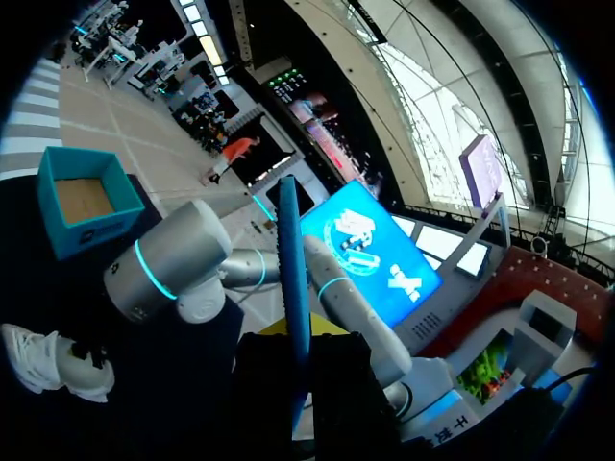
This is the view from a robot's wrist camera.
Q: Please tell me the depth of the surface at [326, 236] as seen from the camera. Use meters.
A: 1.486 m.
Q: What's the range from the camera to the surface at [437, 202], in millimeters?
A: 4979 mm.
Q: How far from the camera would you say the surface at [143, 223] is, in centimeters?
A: 67.7 cm.
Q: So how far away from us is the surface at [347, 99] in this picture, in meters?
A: 5.581 m.
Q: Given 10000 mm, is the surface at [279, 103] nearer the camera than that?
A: Yes.
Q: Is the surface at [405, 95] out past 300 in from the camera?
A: No.
